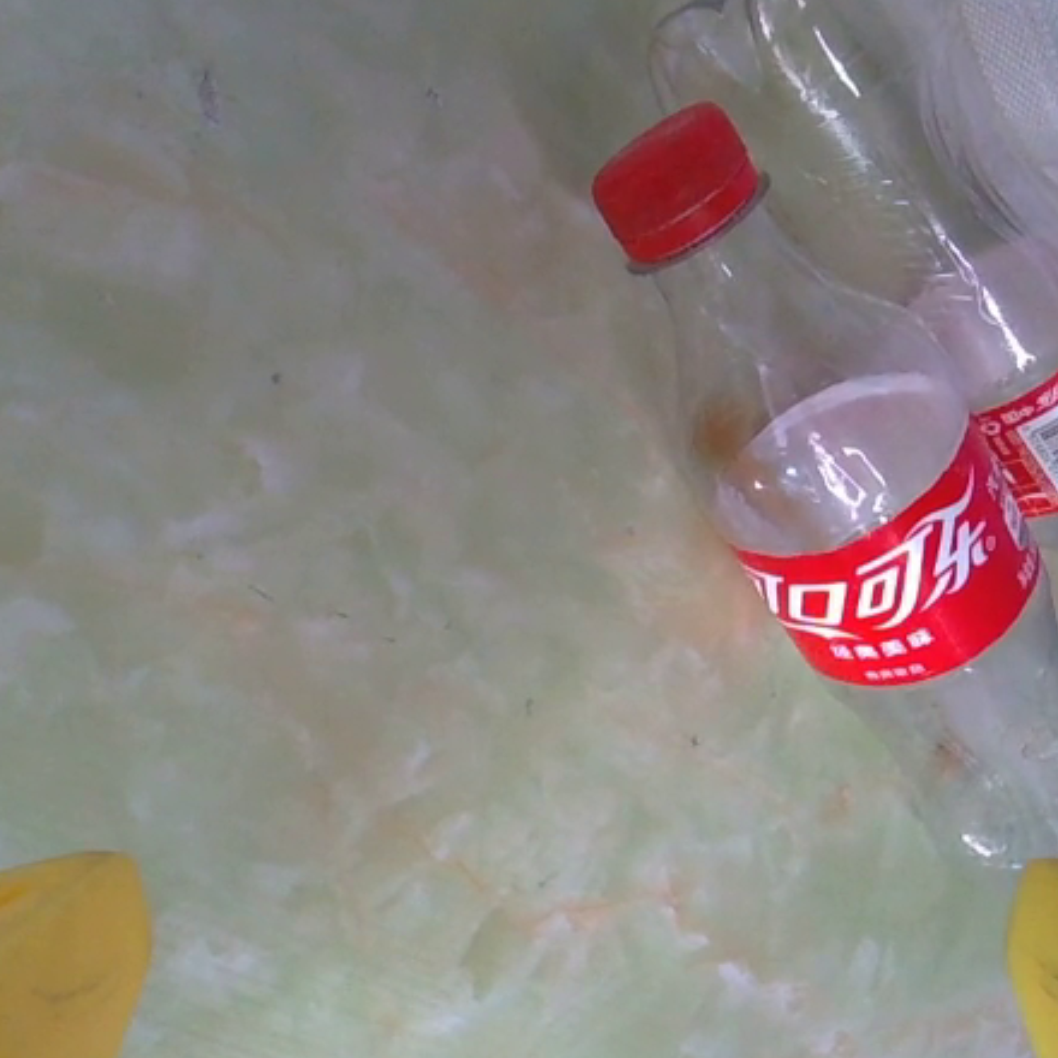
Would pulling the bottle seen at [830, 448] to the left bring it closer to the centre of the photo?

yes

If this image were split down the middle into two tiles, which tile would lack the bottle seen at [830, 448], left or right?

left

